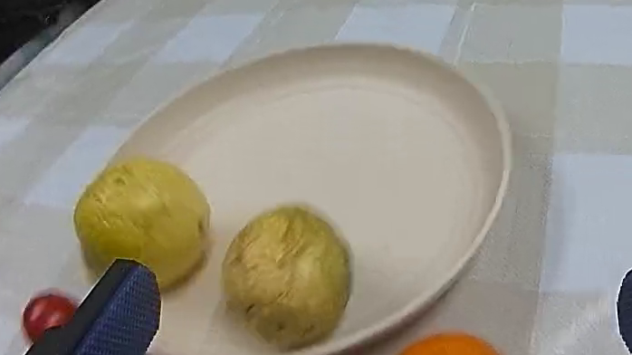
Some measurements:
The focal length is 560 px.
To get the cream plate at (x=375, y=137) onto the wrinkled yellow-brown round fruit at (x=284, y=272), is the required image direction down or up?
down
With the gripper camera view in mind, would the wrinkled yellow-brown round fruit at (x=284, y=272) be wider than 25 millimeters? True or false?
true
